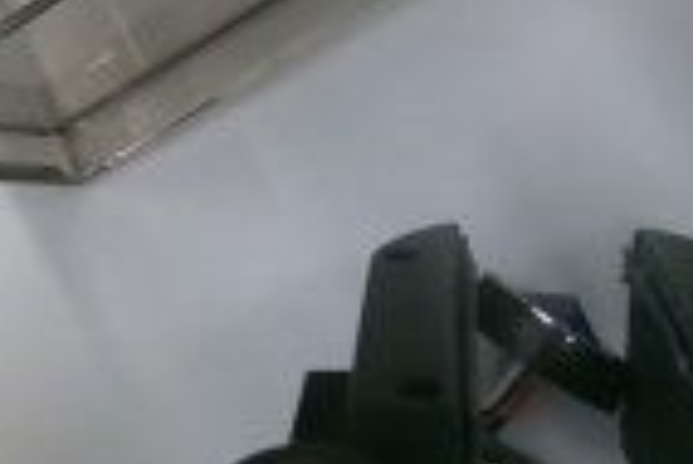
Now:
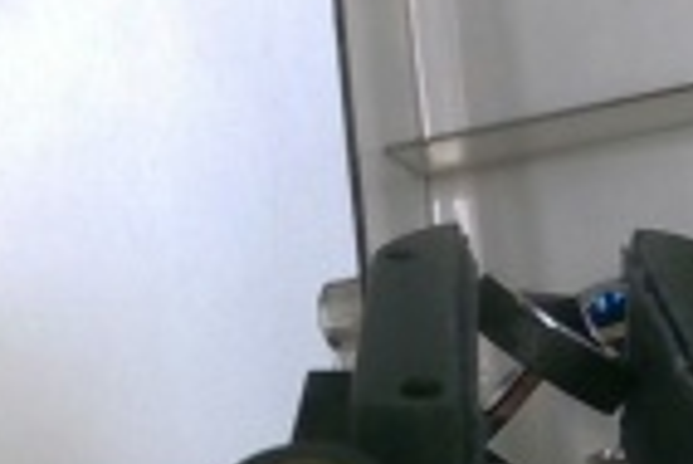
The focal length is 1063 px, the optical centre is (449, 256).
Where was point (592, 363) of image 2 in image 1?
on the gripper
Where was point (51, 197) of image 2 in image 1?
out of view
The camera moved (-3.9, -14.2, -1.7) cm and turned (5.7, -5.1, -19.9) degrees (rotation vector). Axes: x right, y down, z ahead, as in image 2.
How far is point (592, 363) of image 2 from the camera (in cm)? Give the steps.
Same point in image 1: it moves with the camera, so can't triangulate
Depth by eye ≈ 9.8 cm
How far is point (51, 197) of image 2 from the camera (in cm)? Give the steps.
Same point in image 1: out of view, so can't triangulate
Depth by eye ≈ 19.6 cm
